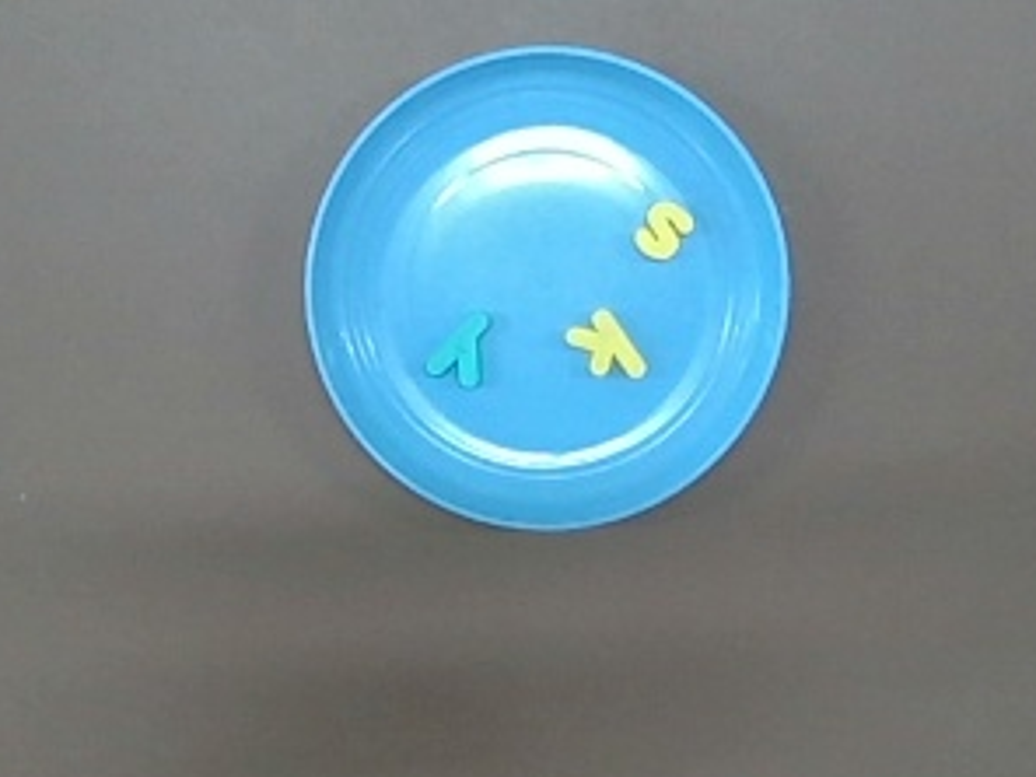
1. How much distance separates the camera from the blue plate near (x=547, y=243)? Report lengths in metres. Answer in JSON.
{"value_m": 0.568}
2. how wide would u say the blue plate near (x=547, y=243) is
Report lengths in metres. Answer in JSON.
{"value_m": 0.196}
